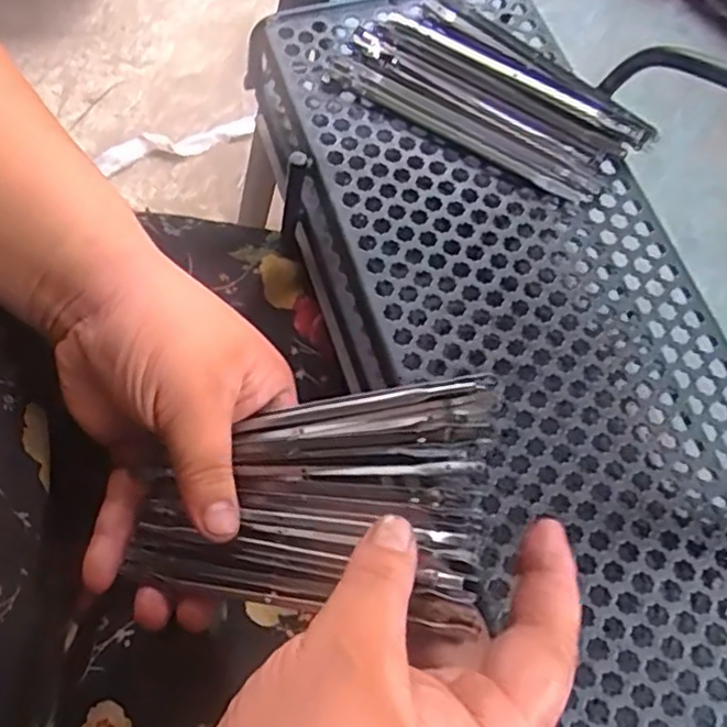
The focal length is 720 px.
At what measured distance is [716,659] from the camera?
27.5 centimetres

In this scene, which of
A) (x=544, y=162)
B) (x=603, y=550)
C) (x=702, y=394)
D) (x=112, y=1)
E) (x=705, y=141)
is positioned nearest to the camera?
(x=603, y=550)

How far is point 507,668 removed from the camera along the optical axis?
8.25 inches

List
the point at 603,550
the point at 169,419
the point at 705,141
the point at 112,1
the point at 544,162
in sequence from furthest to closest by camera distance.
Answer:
the point at 112,1, the point at 705,141, the point at 544,162, the point at 603,550, the point at 169,419

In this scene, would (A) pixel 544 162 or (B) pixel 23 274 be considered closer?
(B) pixel 23 274

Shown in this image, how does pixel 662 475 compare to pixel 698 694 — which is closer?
pixel 698 694

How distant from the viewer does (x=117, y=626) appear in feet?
0.996

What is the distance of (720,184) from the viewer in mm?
479

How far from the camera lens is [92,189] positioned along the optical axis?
11.04 inches

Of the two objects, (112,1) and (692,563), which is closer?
(692,563)

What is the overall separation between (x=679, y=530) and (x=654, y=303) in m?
0.100

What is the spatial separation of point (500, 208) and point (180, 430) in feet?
0.600

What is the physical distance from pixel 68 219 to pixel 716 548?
28.0 cm

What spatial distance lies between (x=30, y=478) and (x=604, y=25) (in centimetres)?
47.4

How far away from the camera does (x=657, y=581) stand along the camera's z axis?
28.4 centimetres

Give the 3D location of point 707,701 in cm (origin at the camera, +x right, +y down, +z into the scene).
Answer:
(11.9, 12.1, 26.9)

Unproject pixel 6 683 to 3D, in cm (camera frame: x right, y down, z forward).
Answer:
(-13.9, 12.5, 25.3)

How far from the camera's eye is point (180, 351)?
0.254 meters

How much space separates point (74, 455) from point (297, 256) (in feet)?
0.532

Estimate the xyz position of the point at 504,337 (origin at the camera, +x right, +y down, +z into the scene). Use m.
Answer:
(0.057, -0.010, 0.318)

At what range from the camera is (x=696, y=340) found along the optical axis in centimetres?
33.2

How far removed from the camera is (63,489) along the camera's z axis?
1.016 feet

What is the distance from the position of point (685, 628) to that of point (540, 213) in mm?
182
